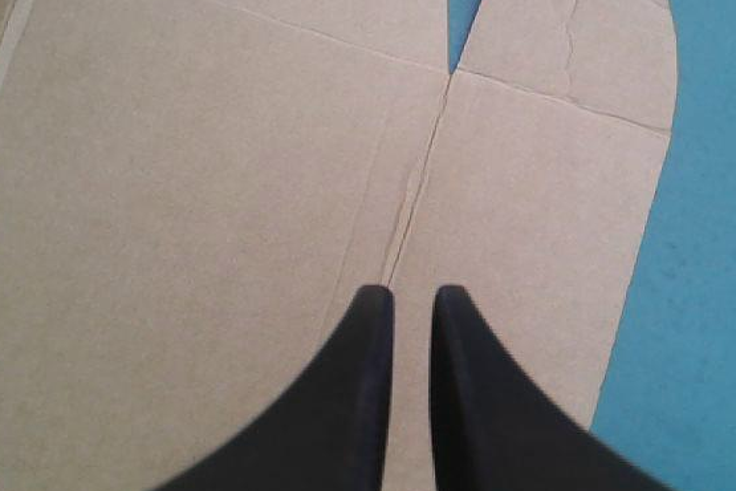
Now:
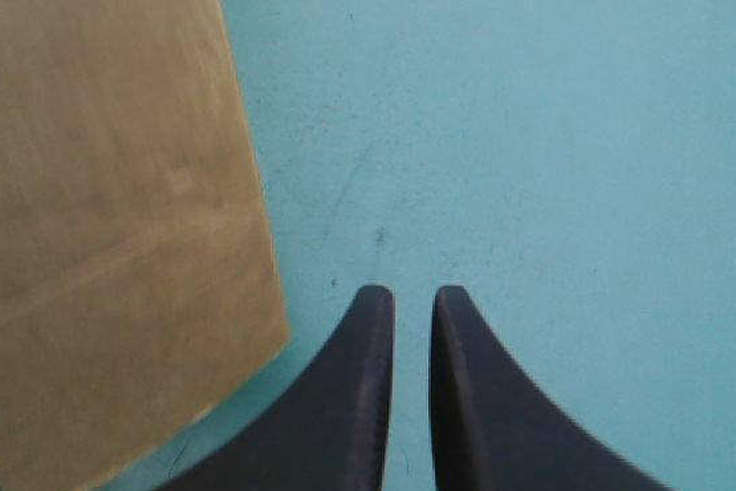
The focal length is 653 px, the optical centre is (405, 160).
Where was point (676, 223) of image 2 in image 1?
out of view
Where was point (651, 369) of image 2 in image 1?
out of view
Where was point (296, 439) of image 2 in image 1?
on the gripper
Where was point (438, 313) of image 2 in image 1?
on the gripper
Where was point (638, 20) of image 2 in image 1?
out of view
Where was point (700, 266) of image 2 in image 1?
out of view
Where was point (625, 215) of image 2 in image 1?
out of view
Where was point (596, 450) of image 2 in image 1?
on the gripper
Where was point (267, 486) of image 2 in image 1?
on the gripper
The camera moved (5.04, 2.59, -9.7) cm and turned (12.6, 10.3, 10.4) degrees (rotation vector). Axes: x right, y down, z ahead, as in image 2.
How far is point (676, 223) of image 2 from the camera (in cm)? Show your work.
Match in image 1: out of view, so can't triangulate
Depth ≈ 42.2 cm
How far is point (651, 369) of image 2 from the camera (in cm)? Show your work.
Match in image 1: out of view, so can't triangulate
Depth ≈ 38.9 cm
